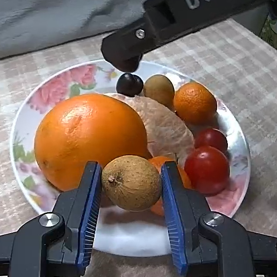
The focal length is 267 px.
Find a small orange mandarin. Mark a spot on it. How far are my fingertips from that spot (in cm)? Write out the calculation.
Where the fingertips would meet: pixel (130, 168), depth ≈ 13.1 cm
Small orange mandarin: pixel (195, 102), depth ≈ 20.1 cm
Forward = object depth − fingertip depth = 20.1 − 13.1 = 7.0 cm
Right of the fingertips ≈ 5.0 cm
Down from the fingertips ≈ -3.2 cm
Distance = √(forward² + right² + down²) = √(7.0² + 5.0² + (-3.2)²) = 9.2 cm
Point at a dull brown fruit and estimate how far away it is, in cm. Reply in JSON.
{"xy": [132, 182], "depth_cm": 11.8}
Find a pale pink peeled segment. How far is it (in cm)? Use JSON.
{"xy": [167, 131], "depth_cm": 20.1}
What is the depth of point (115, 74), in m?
0.25
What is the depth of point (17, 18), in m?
0.28
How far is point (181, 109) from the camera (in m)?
0.21
